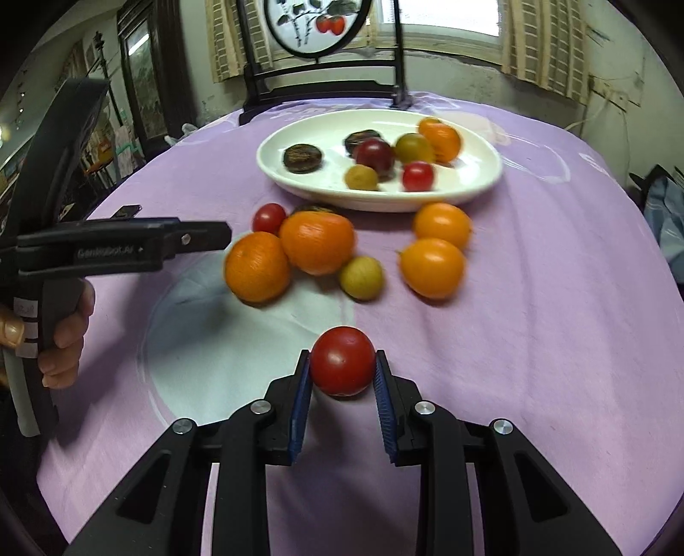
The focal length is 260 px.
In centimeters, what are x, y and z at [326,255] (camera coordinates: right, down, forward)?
(-0.9, -1.9, 14.0)

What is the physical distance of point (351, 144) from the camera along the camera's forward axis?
0.825 ft

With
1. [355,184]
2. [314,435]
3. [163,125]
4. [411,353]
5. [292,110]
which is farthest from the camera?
[163,125]

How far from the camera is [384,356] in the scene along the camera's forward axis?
114 millimetres

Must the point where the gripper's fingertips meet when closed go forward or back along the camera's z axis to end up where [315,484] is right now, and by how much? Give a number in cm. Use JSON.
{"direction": "back", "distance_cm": 3.3}

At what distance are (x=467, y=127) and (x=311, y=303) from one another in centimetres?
37.4

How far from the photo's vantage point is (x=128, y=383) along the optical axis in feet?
0.423

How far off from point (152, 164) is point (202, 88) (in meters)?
1.280

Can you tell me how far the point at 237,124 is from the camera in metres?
0.485

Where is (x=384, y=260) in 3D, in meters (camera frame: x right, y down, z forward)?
(0.028, -0.021, 0.175)

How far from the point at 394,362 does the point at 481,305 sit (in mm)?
66

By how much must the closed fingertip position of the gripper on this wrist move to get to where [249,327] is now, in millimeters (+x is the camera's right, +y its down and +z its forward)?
(-58, -15, 23)

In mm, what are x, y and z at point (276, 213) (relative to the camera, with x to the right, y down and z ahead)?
(-50, -58, 186)

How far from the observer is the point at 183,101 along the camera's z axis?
105.0 cm

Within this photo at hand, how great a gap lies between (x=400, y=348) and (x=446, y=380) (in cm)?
3.0

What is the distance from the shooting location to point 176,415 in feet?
0.384

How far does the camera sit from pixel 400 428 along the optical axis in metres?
0.072

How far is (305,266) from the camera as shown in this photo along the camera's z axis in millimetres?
146

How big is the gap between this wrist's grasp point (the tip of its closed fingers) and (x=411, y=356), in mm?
35

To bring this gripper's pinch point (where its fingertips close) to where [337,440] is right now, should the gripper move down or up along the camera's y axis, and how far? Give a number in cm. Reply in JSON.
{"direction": "down", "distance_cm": 3.3}

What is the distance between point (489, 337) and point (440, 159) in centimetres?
20.1

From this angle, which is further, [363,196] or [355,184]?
[355,184]

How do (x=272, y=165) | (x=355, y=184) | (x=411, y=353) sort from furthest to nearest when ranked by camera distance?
(x=272, y=165) → (x=355, y=184) → (x=411, y=353)

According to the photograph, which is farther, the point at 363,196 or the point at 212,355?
the point at 363,196

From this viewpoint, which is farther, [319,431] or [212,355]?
[212,355]

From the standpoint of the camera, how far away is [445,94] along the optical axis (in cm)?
78.4

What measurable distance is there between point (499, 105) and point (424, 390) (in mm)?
1146
